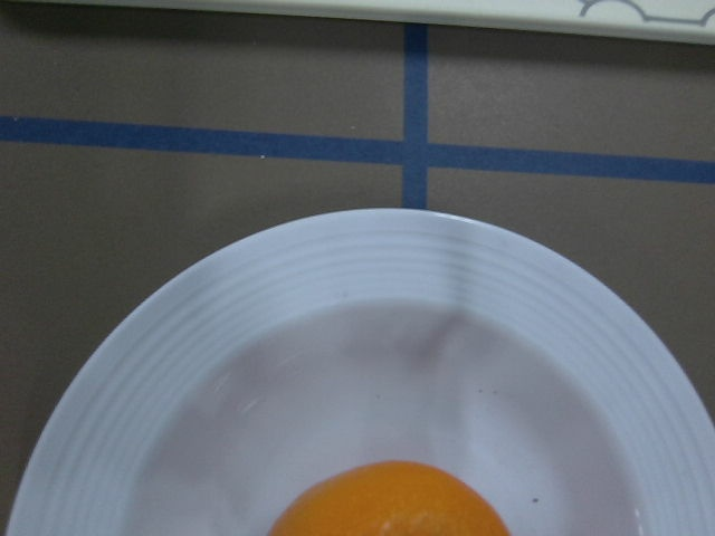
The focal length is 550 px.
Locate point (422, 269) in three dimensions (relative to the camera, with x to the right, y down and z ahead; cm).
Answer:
(0.6, 0.1, 17.2)

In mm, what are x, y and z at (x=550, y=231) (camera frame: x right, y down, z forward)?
(54, -13, 202)

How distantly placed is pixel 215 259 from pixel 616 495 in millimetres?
144

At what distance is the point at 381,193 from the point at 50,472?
13.0 cm

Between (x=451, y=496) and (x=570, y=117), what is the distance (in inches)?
5.50

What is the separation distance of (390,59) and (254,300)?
0.100 metres

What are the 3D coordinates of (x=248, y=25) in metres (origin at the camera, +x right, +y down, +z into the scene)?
(-0.057, -0.088, 0.197)

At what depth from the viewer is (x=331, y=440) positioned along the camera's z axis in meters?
0.178

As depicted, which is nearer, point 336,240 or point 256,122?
point 336,240

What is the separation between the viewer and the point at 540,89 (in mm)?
205

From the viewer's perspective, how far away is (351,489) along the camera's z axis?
0.154 metres

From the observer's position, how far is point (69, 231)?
0.190 m

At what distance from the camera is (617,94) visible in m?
0.204

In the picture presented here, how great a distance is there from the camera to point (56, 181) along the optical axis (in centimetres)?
19.2

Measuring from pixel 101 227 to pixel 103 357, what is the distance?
5.7cm

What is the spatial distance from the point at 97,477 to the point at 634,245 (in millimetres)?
190

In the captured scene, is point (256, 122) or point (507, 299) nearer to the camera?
point (507, 299)

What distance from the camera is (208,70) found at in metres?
0.196

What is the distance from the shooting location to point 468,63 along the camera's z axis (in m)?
0.206

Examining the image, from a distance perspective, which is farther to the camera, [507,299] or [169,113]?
[169,113]

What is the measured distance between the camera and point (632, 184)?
0.663ft
